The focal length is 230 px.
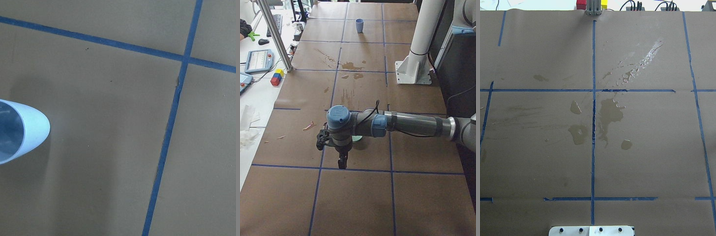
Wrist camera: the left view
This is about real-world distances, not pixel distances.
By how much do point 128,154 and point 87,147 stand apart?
6.8 cm

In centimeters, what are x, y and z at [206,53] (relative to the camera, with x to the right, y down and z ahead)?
(14.2, -10.3, 35.4)

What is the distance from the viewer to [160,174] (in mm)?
366

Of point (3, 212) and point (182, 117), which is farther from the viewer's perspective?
point (3, 212)

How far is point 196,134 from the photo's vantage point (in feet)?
1.177

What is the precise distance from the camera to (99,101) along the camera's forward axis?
0.373 m

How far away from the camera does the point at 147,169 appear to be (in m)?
0.368

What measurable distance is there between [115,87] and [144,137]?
95mm

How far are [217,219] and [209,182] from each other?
0.062m

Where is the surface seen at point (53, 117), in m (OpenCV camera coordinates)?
(-0.105, -0.001, 0.381)

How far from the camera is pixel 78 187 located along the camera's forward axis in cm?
38.0

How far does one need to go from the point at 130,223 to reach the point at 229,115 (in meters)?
0.237

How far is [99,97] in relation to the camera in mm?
373

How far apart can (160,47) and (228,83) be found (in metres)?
0.123

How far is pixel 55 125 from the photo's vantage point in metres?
0.381

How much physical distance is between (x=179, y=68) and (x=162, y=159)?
150 mm

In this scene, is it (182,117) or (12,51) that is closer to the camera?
(182,117)

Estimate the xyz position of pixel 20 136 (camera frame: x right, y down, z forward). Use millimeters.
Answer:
(-151, 30, 366)

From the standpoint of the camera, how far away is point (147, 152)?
1.204ft

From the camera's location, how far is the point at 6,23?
0.385 meters
